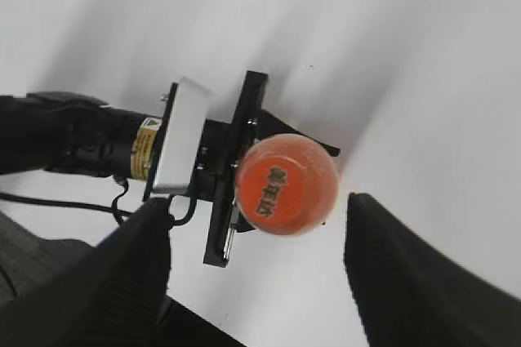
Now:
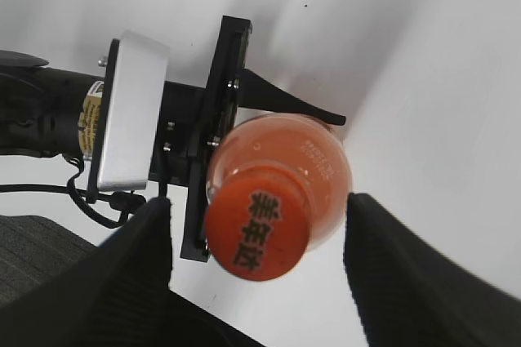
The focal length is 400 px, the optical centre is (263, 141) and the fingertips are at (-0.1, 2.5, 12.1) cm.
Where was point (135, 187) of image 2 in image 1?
[179, 190]
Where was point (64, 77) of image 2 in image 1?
[123, 114]
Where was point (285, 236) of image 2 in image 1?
[290, 194]
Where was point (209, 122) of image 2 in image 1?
[233, 150]
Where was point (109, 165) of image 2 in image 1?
[163, 171]
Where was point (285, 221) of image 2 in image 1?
[290, 185]
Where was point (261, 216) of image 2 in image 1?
[274, 181]
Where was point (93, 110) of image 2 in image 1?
[144, 138]
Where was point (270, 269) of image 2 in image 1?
[279, 217]
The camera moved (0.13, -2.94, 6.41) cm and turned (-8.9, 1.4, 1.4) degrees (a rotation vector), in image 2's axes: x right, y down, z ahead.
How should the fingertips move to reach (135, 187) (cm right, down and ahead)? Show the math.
Same point in image 1: (179, 190)
Lens distortion: small
With the camera's turn undone = (179, 190) rotated by (8.9, -1.4, -1.4) degrees = (170, 130)
Disparity in y = 130 − 187 = -57 px
Pixels from centre = 130 − 141 = -11 px
Depth = (focal length × move down − pixels from centre × move ahead) / disparity = (400 × (-2.94) − (-11) × 6.41) / (-57) = (-1176 − (-70.51)) / (-57) = -1105.49 / (-57) = 19.4 cm
Right of the camera = (x − centre x) × depth / focal length = (135 − 263) × 19.4 / 400 = -6.2 cm
Down from the camera = (y − centre y) × depth / focal length = (187 − 141) × 19.4 / 400 = 2.2 cm
Offset = (right, down, depth) − fingertips = (-6.2, 2.2, 19.4) − (-0.1, 2.5, 12.1) = (-6.1, -0.3, 7.3) cm
If I closed now, would that point be between the fingertips? no
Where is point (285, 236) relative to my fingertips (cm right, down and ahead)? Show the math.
Same point in image 1: (290, 194)
Lens distortion: small
With the camera's turn undone = (290, 194) rotated by (8.9, -1.4, -1.4) degrees = (281, 131)
Disparity in y = 131 − 236 = -105 px
Pixels from centre = 131 − 141 = -10 px
Depth = (focal length × move down − pixels from centre × move ahead) / disparity = (400 × (-2.94) − (-10) × 6.41) / (-105) = (-1176 − (-64.1)) / (-105) = -1111.9 / (-105) = 10.6 cm
Right of the camera = (x − centre x) × depth / focal length = (285 − 263) × 10.6 / 400 = 0.6 cm
Down from the camera = (y − centre y) × depth / focal length = (236 − 141) × 10.6 / 400 = 2.5 cm
Offset = (right, down, depth) − fingertips = (0.6, 2.5, 10.6) − (-0.1, 2.5, 12.1) = (0.7, 0.0, -1.5) cm
If I closed now, would that point be between the fingertips? yes
